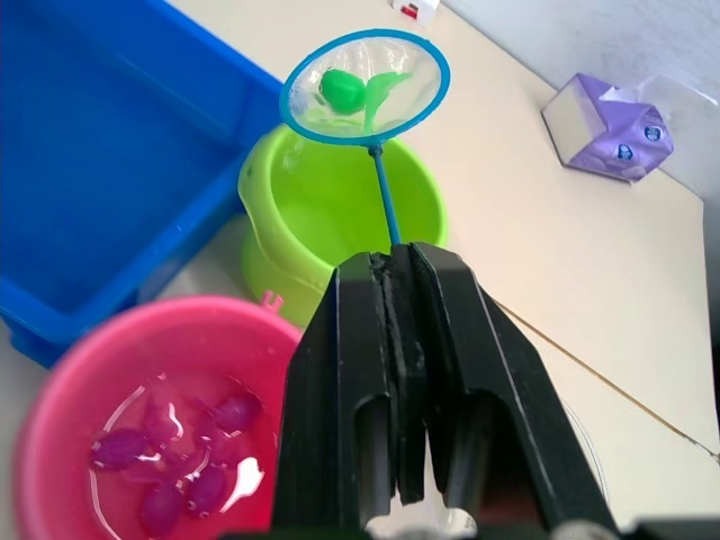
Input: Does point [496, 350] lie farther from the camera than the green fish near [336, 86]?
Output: Nope.
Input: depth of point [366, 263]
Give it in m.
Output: 0.080 m.
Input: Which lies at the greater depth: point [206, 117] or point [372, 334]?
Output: Point [206, 117].
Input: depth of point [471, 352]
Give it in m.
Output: 0.061 m.
